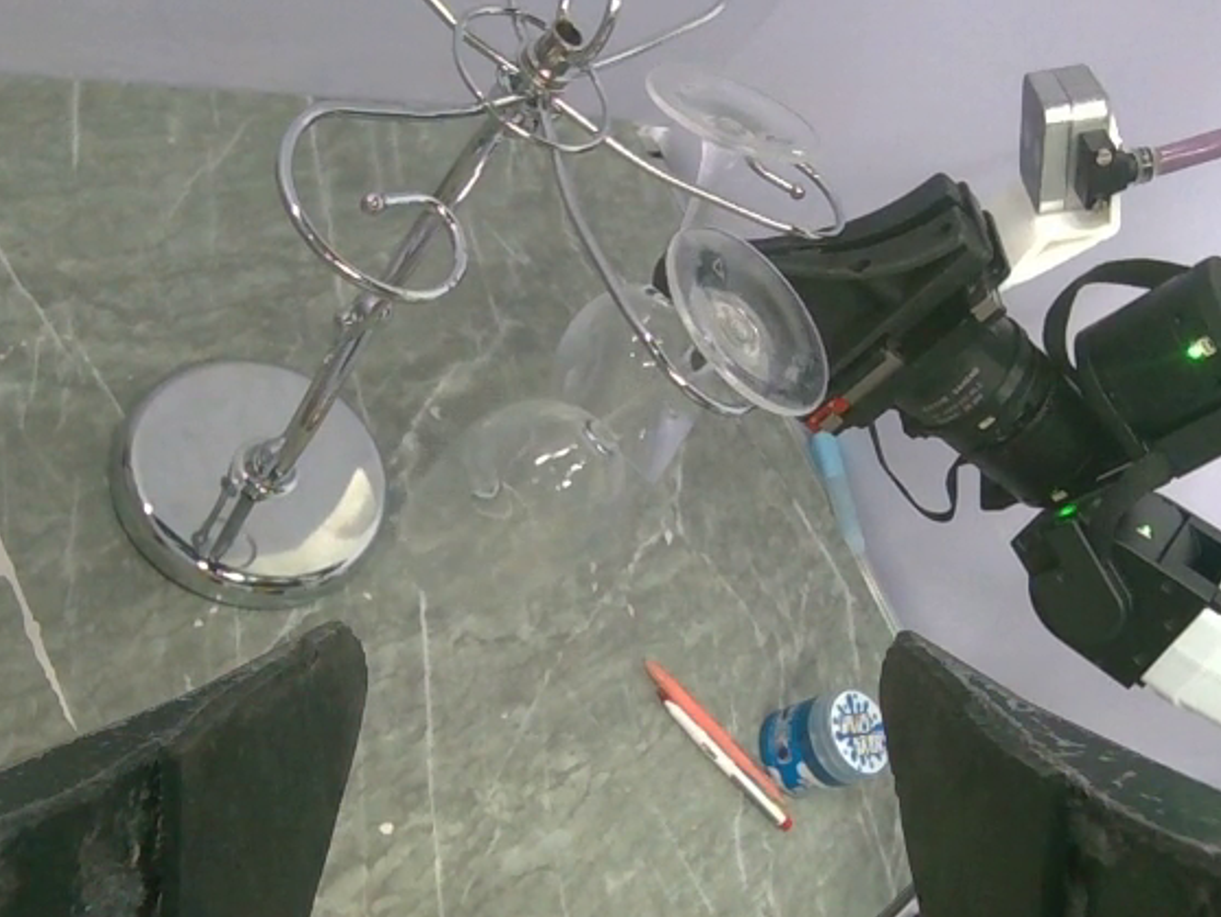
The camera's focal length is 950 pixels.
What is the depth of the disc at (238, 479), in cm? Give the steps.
Real size ≈ 13.6 cm
Edges: (133, 413), (359, 554)
Size in pixels = √((359 - 133)² + (554 - 413)²) = 266 px
Depth = focal length · real size / size in pixels = 950 · 13.6 / 266 = 48.6 cm
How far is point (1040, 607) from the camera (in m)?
0.415
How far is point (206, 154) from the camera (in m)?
0.594
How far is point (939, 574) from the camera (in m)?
0.847
